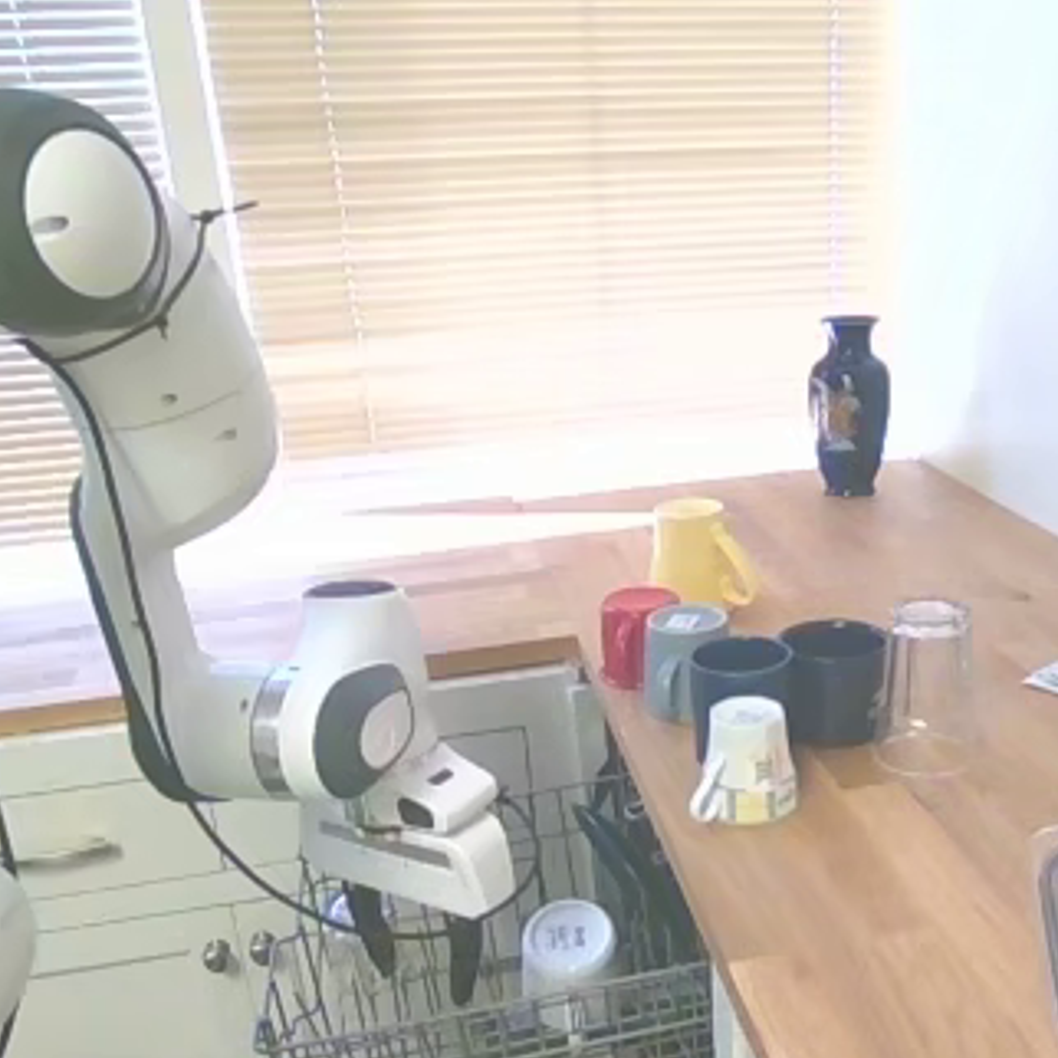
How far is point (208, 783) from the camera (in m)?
0.870
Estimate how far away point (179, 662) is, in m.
0.865
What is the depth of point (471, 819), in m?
0.960
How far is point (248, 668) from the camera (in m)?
0.879
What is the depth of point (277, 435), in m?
0.749
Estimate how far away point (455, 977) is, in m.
1.026
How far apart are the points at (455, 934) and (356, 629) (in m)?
0.263
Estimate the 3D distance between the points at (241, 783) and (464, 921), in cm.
22.4
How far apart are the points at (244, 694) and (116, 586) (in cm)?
10.8
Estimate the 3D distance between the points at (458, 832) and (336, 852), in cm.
14.8
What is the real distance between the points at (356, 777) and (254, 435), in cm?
24.3
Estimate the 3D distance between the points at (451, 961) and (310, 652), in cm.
29.1
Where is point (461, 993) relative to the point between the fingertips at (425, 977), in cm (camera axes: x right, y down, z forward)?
3.5, 0.5, -3.6
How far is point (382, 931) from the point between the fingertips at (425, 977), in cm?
5.2
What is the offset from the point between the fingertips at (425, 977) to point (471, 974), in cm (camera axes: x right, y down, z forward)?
4.3, -1.0, -3.2
